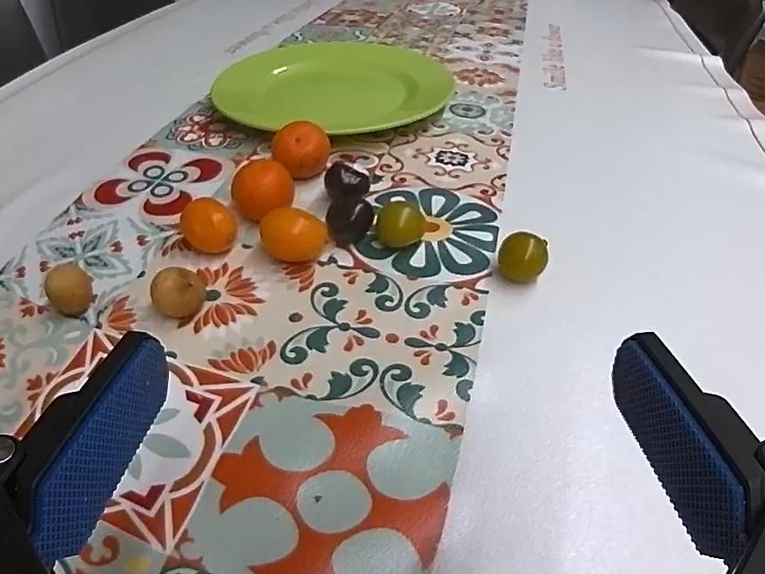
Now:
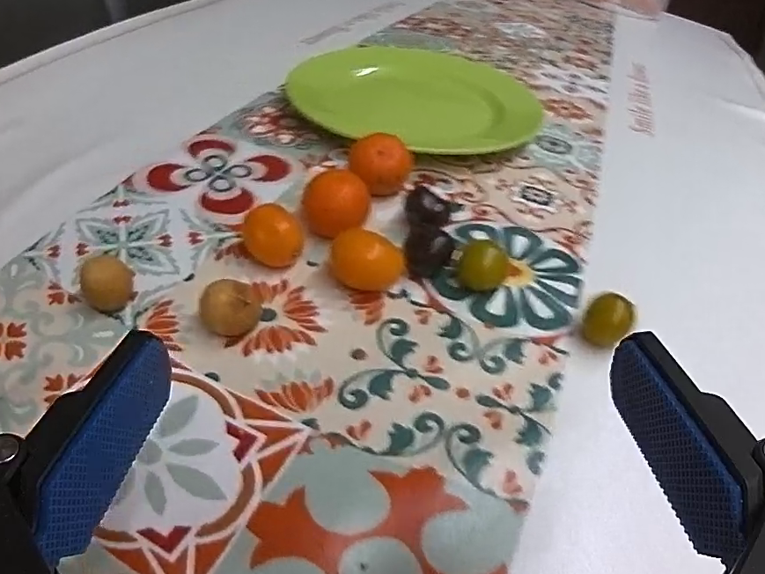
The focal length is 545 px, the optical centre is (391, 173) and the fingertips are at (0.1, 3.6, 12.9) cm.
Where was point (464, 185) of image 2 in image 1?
[382, 158]
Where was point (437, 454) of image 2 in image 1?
[373, 393]
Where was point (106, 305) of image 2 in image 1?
[71, 309]
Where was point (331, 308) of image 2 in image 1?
[268, 281]
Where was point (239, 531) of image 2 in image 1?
[206, 481]
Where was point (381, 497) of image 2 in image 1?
[327, 436]
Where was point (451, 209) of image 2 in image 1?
[370, 181]
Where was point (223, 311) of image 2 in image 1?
[171, 296]
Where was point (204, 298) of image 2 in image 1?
[153, 287]
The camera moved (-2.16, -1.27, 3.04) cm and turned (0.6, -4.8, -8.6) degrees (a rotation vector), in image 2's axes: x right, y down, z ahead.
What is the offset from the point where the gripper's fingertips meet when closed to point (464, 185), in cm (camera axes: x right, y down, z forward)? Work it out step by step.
Same point in image 1: (382, 158)
Lens distortion: small
With the camera's turn undone = (382, 158) rotated by (-0.6, 4.8, 8.6) degrees = (429, 166)
Disparity in x = 429 - 464 = -35 px
Pixels from centre = 429 - 391 = 38 px
Depth = (focal length * move right - pixels from centre * move ahead) / disparity = (545 * (-2.16) - 38 * 3.04) / (-35) = (-1177.2 - 115.52) / (-35) = -1292.72 / (-35) = 36.9 cm
Right of the camera = (x - centre x) * depth / focal length = (464 - 391) * 36.9 / 545 = 4.9 cm
Down from the camera = (y - centre y) * depth / focal length = (185 - 173) * 36.9 / 545 = 0.8 cm
From the fingertips = (right, down, depth) - fingertips = (4.9, 0.8, 36.9) - (0.1, 3.6, 12.9) = (4.8, -2.8, 24.0) cm
Between the fingers? no
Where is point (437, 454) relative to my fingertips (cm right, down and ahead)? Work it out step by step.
Same point in image 1: (373, 393)
Lens distortion: too large to triangulate
Estimated depth ≈ 19.3 cm
Right of the camera ≈ 1.8 cm
Down from the camera ≈ 11.1 cm
From the fingertips = (right, down, depth) - fingertips = (1.8, 11.1, 19.3) - (0.1, 3.6, 12.9) = (1.7, 7.5, 6.4) cm
Between the fingers? no
